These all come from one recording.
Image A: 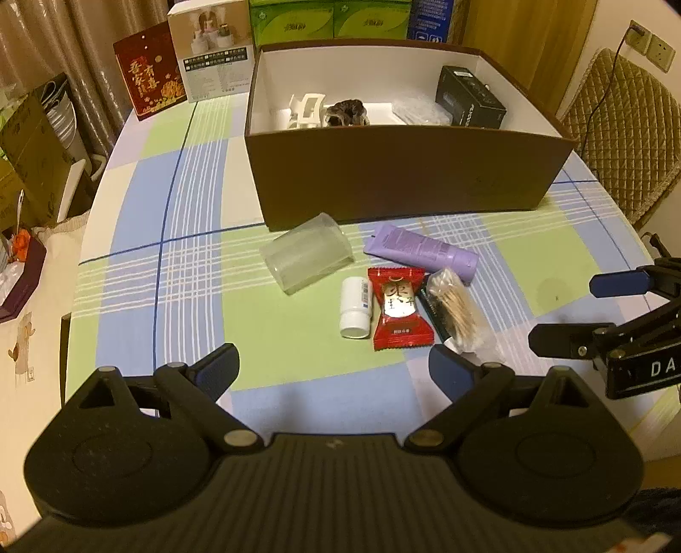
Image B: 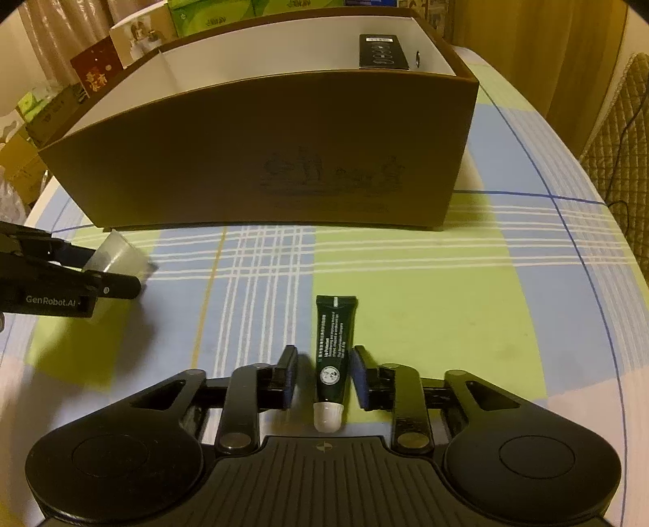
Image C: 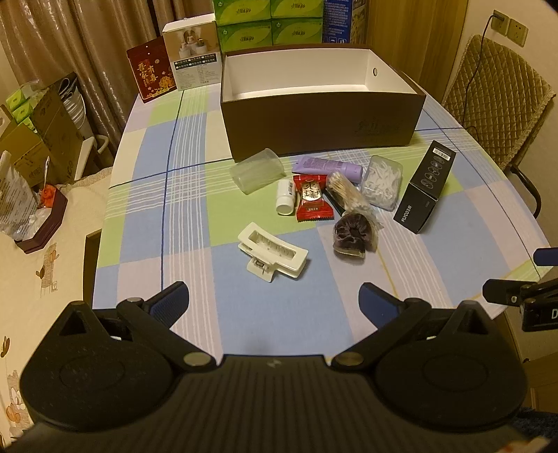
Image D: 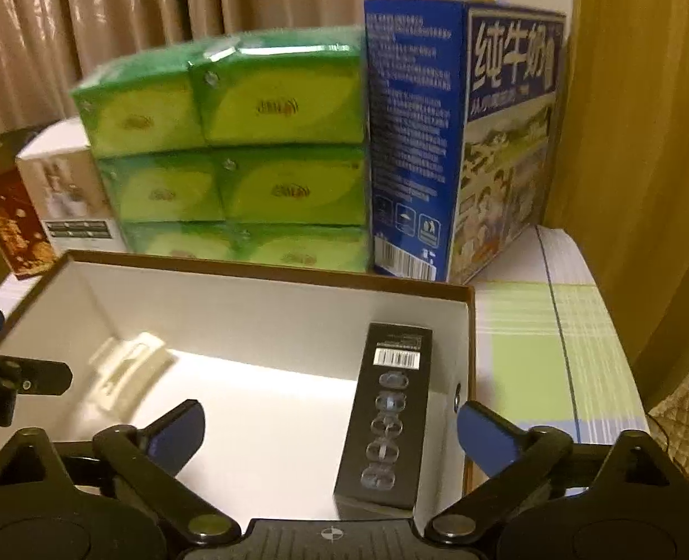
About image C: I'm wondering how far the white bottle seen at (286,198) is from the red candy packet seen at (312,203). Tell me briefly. 34mm
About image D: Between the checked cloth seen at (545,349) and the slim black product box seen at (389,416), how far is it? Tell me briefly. approx 196mm
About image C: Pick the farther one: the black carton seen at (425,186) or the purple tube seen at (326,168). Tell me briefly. Looks like the purple tube.
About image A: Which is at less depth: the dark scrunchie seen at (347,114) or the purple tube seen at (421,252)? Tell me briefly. The purple tube, it seems.
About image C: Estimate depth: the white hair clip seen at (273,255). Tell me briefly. I'd say 288mm.
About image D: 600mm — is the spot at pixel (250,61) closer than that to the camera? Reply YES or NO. YES
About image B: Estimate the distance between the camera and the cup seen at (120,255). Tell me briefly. Close to 186mm.
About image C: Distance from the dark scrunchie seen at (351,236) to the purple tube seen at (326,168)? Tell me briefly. Straight line: 115mm.
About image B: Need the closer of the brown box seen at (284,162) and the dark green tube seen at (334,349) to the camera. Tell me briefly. The dark green tube.
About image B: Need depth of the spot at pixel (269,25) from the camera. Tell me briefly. That's 250mm.
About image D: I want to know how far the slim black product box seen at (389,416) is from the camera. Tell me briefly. I'd estimate 212mm.
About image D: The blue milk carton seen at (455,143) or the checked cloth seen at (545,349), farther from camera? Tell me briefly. It would be the checked cloth.
